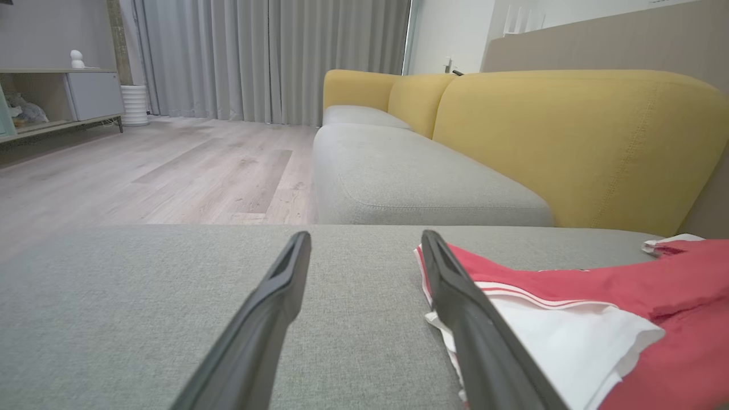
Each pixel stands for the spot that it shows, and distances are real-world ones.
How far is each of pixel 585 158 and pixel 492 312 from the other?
795 mm

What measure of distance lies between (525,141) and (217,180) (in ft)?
4.798

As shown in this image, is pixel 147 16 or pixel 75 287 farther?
pixel 147 16

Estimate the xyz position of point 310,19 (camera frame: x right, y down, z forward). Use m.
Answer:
(-0.593, -2.206, 3.054)

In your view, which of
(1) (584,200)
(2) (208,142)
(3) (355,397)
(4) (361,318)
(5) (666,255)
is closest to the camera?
(3) (355,397)

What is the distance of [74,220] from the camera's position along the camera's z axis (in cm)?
101.1

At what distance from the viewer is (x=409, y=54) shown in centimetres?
310.8

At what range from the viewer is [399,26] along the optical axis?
10.501 ft

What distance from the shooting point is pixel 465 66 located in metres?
1.871

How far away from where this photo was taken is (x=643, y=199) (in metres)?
0.613

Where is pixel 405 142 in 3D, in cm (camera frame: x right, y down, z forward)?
(16.0, -28.8, 108.3)

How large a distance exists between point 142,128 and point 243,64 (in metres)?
1.315

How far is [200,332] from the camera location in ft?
0.668

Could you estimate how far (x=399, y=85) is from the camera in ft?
7.635

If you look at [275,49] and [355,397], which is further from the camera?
[275,49]

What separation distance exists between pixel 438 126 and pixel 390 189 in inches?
42.69

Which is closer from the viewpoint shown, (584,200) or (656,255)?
(656,255)

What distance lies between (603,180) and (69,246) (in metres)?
0.955

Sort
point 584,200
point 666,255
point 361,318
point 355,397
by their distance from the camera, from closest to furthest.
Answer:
point 355,397 → point 361,318 → point 666,255 → point 584,200

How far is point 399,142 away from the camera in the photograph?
1071mm

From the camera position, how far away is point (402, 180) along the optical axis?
662mm

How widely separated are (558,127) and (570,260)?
1.844 feet

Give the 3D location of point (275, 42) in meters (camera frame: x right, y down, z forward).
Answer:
(-0.994, -1.972, 3.103)
